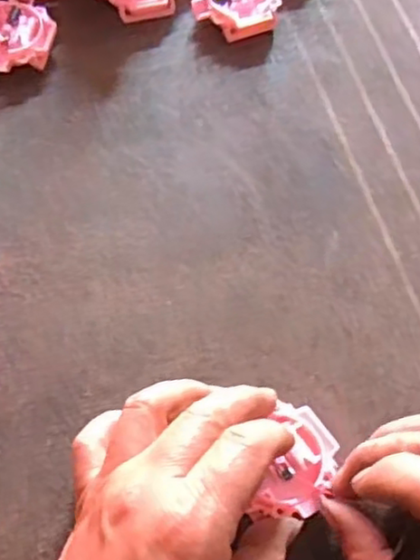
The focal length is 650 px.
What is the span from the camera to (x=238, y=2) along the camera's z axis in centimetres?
42.3

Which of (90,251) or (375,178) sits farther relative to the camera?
(375,178)

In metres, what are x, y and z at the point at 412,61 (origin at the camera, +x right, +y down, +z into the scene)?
(0.128, -0.138, 0.427)

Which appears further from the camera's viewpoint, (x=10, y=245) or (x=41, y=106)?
(x=41, y=106)

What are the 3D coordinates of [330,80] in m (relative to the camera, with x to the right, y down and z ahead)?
(0.074, -0.123, 0.412)

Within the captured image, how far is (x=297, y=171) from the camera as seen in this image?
38.2 centimetres

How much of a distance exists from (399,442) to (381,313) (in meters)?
0.10

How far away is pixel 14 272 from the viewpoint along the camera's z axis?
337mm

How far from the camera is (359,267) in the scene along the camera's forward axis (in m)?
0.35

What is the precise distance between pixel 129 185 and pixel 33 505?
180 millimetres

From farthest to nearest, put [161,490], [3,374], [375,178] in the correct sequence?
[375,178]
[3,374]
[161,490]

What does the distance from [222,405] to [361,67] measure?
0.26 metres

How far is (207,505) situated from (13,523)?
109 mm

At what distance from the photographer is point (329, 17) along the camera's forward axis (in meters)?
0.44

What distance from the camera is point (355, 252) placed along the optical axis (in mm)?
359

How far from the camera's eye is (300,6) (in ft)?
1.45

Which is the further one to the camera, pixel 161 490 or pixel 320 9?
pixel 320 9

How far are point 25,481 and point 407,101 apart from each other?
312 mm

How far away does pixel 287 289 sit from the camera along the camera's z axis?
1.138 ft

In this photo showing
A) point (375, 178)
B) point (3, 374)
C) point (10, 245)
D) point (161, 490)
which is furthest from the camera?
point (375, 178)

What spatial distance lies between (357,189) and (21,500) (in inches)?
9.67

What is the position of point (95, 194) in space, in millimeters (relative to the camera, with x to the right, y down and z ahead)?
(-65, -49, 364)

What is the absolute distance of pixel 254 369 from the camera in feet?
1.06
